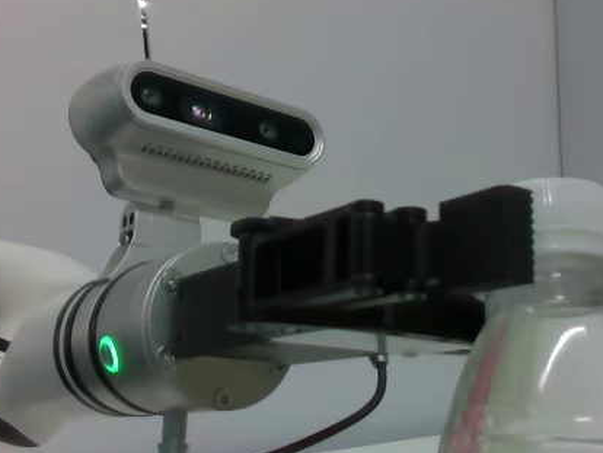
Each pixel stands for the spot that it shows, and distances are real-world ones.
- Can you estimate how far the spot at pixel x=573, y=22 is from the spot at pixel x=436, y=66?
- ~131mm
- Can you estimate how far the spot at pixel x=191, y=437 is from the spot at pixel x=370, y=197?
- ~277mm
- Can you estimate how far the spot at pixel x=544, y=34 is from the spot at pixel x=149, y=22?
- ~366mm
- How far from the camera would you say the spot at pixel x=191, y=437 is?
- ~812mm
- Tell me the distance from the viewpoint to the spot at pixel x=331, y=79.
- ~809mm
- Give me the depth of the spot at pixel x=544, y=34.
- ~841mm
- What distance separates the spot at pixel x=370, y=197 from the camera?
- ~822mm
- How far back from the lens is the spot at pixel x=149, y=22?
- ~778mm
